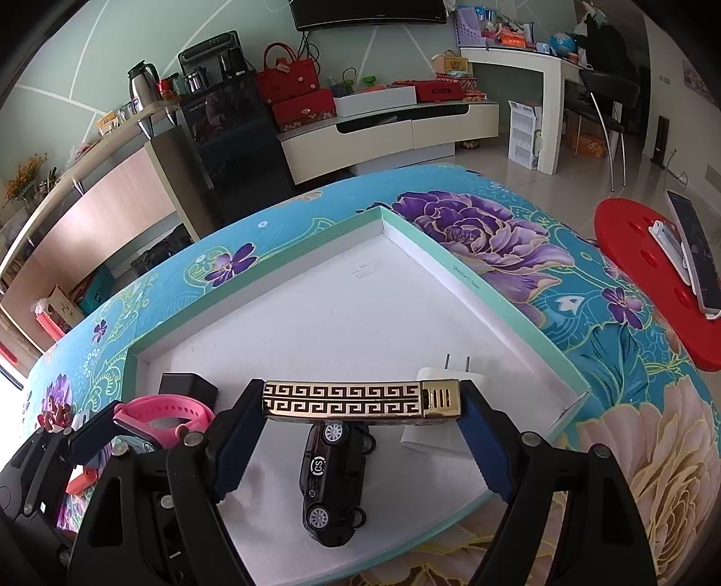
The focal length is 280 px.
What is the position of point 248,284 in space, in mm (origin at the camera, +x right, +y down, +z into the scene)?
(-100, -23, 234)

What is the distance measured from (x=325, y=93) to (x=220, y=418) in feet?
4.767

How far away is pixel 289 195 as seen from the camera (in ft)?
3.814

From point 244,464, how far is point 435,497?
10.1 centimetres

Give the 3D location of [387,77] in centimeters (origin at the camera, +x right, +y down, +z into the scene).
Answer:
(16.7, -137.1, 119.3)

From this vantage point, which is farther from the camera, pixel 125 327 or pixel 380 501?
pixel 125 327

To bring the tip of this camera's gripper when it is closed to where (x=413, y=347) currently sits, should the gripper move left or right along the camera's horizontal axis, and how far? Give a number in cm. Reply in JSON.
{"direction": "right", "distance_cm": 3.6}

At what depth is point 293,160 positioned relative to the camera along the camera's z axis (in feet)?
3.546

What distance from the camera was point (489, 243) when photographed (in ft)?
0.758

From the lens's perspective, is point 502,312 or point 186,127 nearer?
point 502,312

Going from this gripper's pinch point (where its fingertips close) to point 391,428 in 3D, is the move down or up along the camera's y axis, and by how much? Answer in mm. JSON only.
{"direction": "down", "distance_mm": 32}

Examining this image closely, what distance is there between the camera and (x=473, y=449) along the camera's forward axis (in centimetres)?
8.7

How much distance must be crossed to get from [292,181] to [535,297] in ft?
3.978

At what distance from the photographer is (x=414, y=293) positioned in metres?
0.213

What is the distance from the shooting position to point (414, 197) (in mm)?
300

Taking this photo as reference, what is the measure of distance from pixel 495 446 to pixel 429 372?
70 mm

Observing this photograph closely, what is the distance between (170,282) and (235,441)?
30.5 cm

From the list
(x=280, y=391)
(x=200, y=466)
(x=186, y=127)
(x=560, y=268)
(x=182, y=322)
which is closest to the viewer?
(x=200, y=466)

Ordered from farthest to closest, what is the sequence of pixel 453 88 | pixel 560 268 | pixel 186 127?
pixel 453 88 > pixel 186 127 > pixel 560 268

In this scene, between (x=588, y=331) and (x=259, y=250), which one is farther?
(x=259, y=250)

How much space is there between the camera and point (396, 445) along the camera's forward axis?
0.143 m

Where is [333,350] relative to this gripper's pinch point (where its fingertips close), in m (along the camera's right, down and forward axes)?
(-0.019, -0.008, 0.064)

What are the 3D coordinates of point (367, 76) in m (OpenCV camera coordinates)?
(0.044, -1.325, 1.155)

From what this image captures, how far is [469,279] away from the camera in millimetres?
182

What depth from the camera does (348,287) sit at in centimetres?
23.0

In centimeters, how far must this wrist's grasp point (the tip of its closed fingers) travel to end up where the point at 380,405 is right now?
3.0

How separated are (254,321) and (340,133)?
45.88 inches
